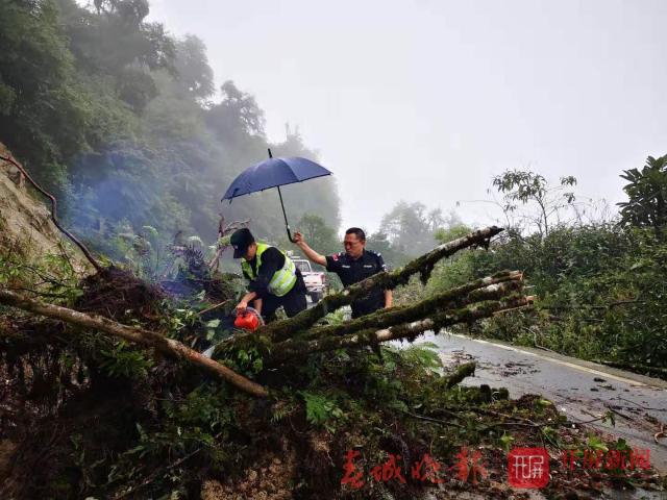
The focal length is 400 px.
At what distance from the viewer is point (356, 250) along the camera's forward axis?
14.8 feet

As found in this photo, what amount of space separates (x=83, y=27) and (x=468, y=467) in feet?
132

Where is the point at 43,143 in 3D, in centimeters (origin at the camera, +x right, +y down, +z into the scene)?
(-1059, -390, 1452)

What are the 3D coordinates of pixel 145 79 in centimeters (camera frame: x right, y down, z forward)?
(-1500, -1358, 3172)

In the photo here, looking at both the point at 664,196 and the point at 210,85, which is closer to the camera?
the point at 664,196

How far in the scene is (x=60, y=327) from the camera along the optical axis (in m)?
2.28

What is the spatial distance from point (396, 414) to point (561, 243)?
36.0 feet

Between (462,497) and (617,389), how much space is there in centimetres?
323

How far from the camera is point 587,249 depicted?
10789 millimetres

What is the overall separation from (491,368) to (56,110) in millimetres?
17153

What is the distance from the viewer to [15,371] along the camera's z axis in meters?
2.27

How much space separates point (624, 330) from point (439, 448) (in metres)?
5.84

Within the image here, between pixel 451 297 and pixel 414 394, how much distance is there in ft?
3.32

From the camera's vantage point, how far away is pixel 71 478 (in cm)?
208

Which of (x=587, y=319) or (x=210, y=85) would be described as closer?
(x=587, y=319)

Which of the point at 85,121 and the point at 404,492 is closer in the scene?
the point at 404,492

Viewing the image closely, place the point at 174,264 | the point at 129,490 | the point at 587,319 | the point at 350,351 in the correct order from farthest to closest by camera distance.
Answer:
1. the point at 587,319
2. the point at 174,264
3. the point at 350,351
4. the point at 129,490

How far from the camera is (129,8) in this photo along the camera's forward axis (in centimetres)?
3150

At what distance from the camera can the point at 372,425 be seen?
8.40 ft

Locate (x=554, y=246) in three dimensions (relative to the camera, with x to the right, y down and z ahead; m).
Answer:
(6.56, -0.11, 11.79)

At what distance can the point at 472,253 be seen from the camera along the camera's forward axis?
14086 millimetres

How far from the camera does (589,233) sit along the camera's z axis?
1126 cm

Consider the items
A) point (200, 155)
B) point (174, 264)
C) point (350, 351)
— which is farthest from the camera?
point (200, 155)
